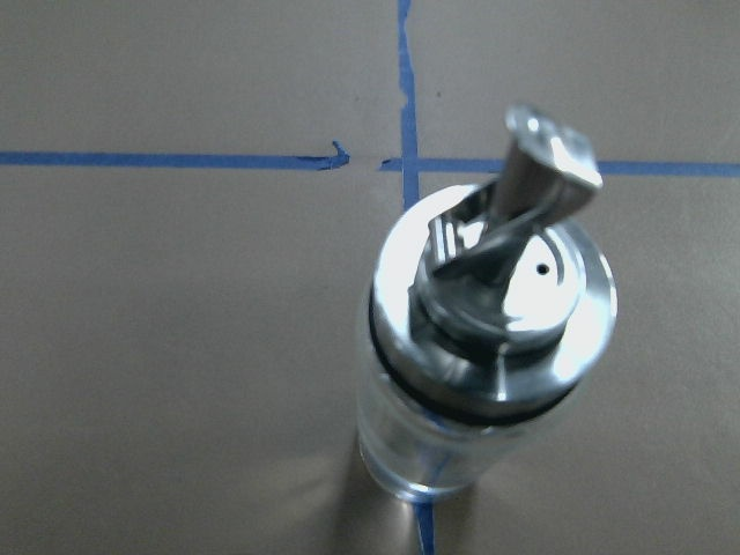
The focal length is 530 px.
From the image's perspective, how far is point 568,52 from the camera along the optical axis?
381mm

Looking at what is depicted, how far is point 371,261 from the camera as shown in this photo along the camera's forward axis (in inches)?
11.89

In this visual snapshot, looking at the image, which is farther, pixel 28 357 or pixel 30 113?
pixel 30 113

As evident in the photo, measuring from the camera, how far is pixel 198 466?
0.251 m

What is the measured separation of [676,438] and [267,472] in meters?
0.201

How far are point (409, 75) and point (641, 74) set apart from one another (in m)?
0.163

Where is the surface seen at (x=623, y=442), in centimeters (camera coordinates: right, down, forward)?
(12.4, 8.2, 26.3)

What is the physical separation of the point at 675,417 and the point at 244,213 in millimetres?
256

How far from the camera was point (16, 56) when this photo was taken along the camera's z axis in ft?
1.181

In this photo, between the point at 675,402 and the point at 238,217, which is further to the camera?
the point at 238,217

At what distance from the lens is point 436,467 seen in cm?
16.5

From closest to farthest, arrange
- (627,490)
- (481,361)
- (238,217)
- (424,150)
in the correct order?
1. (481,361)
2. (627,490)
3. (238,217)
4. (424,150)

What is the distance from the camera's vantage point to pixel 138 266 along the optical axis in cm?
29.5

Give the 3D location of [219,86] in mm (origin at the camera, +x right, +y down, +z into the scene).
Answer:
(-101, -126, 354)

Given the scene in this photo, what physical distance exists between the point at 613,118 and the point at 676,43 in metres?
0.096

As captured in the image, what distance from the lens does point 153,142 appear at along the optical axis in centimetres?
33.2

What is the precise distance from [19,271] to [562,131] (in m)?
0.307

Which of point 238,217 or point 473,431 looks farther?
point 238,217

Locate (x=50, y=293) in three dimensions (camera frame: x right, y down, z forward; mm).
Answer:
(-172, 9, 286)

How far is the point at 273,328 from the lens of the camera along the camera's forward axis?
0.282 metres

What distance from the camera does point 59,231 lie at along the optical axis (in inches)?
11.91

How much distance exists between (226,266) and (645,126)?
284 mm

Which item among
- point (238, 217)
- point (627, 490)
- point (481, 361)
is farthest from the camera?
point (238, 217)
